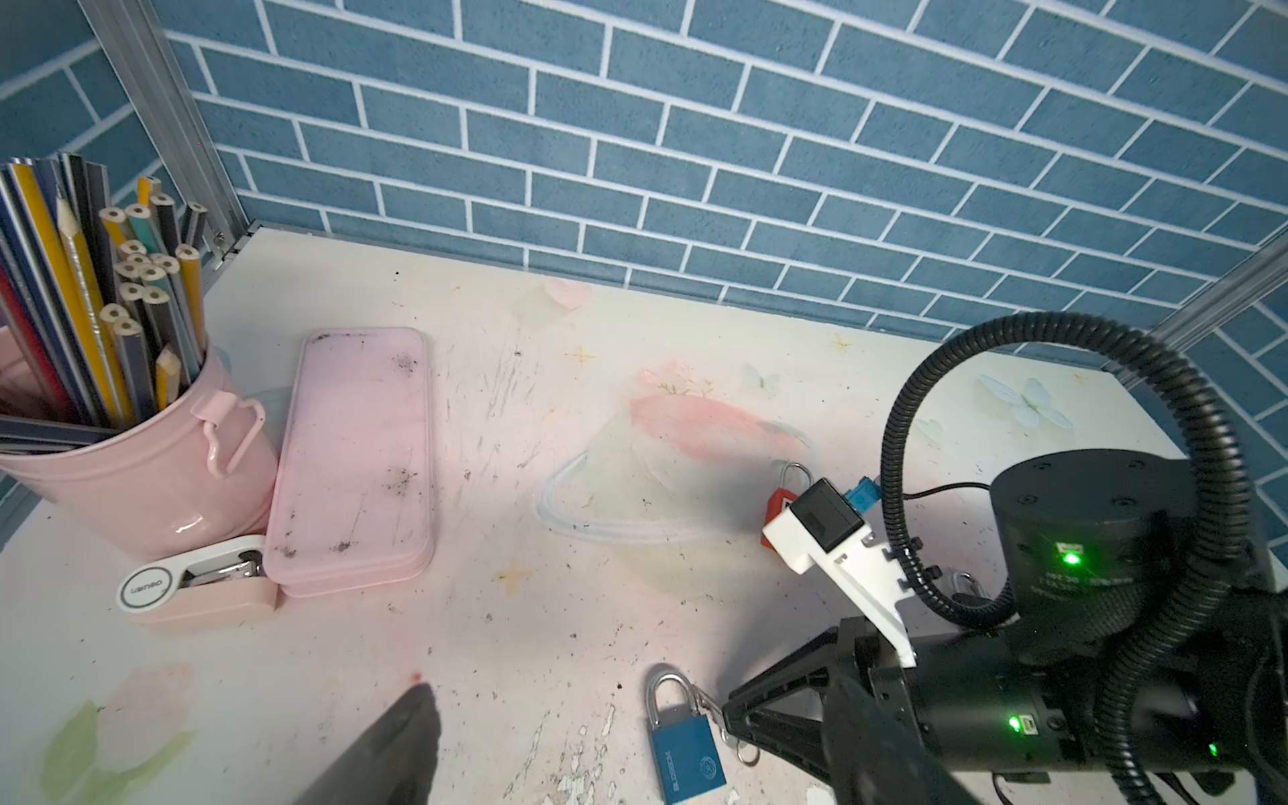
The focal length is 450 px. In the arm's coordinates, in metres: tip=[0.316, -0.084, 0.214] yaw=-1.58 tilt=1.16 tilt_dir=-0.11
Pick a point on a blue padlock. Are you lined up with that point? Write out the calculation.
Blue padlock: at (691, 773)
Where the gripper would land if lowered straight down: (533, 786)
Gap right in the picture ≈ 0.088 m
Gap up in the picture ≈ 0.005 m
Picture right, in the arm's axes = (cos(yaw), sin(yaw)) = (cos(-1.58), sin(-1.58)) = (-0.009, -1.000)
Picture up, in the arm's axes = (-sin(yaw), cos(yaw)) = (1.000, -0.009)
Move = gap right × picture right + gap up × picture up = 0.088 × (-0.009, -1.000) + 0.005 × (1.000, -0.009) = (0.004, -0.088) m
Goal = tip + move = (0.316, -0.084) + (0.004, -0.088) = (0.320, -0.172) m
Distance to move = √(0.004² + (-0.088)²) = 0.088 m
Lined up (within 0.02 m)? 0.088 ≥ 0.02, so no
